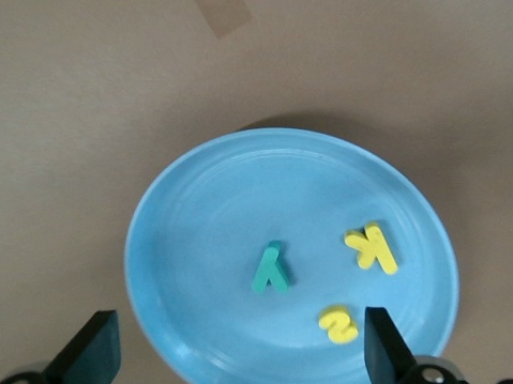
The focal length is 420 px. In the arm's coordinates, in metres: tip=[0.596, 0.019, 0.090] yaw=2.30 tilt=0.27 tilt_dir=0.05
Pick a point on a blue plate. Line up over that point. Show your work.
Blue plate: at (253, 187)
Going straight down, the gripper lands at: (280, 215)
Gap right in the picture ≈ -0.017 m
Gap up in the picture ≈ 0.017 m
Picture right, in the arm's axes = (cos(yaw), sin(yaw)) = (cos(2.30), sin(2.30)) = (-0.666, 0.746)
Picture up, in the arm's axes = (-sin(yaw), cos(yaw)) = (-0.746, -0.666)
Move = gap right × picture right + gap up × picture up = -0.017 × (-0.666, 0.746) + 0.017 × (-0.746, -0.666) = (-0.001, -0.024) m
Target = tip + move = (0.596, 0.019) + (-0.001, -0.024) = (0.595, -0.005) m
Distance to move = √((-0.001)² + (-0.024)²) = 0.024 m
Lined up before the move (within 0.02 m)? 0.024 ≥ 0.02, so no
